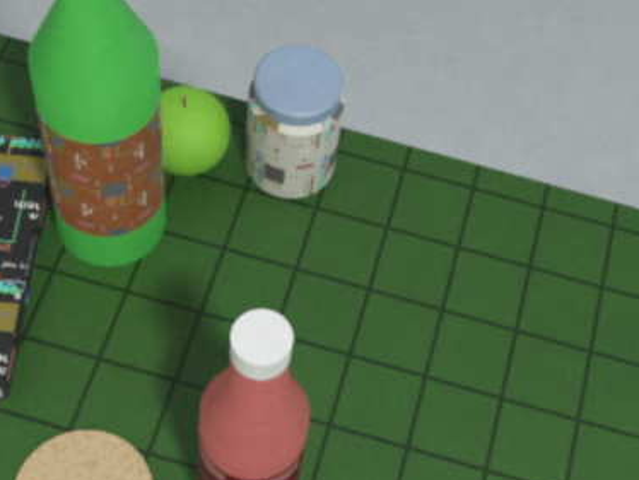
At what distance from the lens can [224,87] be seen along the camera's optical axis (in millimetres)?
2092

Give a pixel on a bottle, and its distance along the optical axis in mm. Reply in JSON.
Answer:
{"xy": [98, 98], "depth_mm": 741}

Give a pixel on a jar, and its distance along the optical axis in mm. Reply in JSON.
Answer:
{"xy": [294, 122], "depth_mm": 860}

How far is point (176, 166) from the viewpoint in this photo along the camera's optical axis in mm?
912

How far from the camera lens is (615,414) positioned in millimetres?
877

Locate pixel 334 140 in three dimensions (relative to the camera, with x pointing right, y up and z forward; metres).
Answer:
(0.010, 0.069, 0.901)

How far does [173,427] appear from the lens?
847 millimetres

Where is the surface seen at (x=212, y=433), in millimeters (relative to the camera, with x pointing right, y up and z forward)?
(-57, -102, 693)

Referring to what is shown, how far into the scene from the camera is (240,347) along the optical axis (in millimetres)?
625

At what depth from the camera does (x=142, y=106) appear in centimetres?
76.6

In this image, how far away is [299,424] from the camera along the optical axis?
69.6cm

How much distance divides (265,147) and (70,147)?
15.8cm

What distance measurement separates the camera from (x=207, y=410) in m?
0.695
